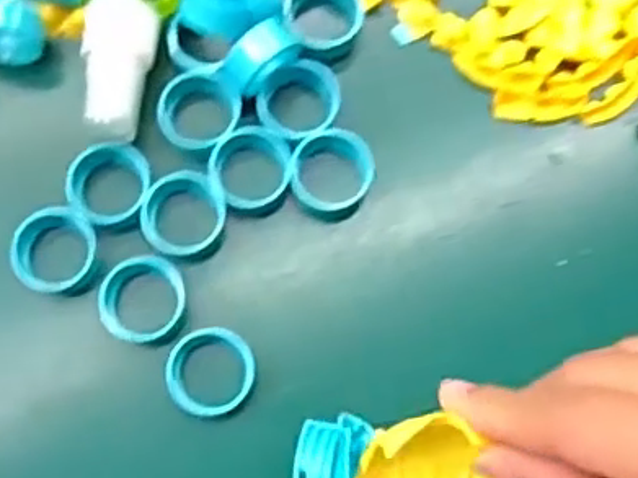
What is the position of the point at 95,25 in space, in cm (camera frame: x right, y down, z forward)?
(-6.9, -6.6, 27.9)

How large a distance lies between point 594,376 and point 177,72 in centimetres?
15.9

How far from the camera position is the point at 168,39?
0.29 metres

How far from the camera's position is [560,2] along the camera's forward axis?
0.30 metres

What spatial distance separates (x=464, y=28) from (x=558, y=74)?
0.113ft

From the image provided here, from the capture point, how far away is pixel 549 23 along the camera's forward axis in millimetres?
296

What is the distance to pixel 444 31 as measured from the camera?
30.2cm

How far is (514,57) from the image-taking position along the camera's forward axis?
0.30 m

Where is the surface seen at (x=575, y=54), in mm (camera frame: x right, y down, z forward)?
(82, -59, 295)

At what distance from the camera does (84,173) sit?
28.7cm

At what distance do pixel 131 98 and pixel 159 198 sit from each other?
3.2cm

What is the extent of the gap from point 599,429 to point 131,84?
0.17 metres

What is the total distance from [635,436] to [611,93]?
0.14 metres

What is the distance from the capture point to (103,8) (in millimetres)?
280

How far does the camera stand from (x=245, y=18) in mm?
285

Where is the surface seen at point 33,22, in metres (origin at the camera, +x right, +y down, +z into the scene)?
(-0.092, -0.070, 0.290)

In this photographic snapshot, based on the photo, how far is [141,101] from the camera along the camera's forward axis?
0.927ft

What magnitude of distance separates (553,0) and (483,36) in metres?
0.03
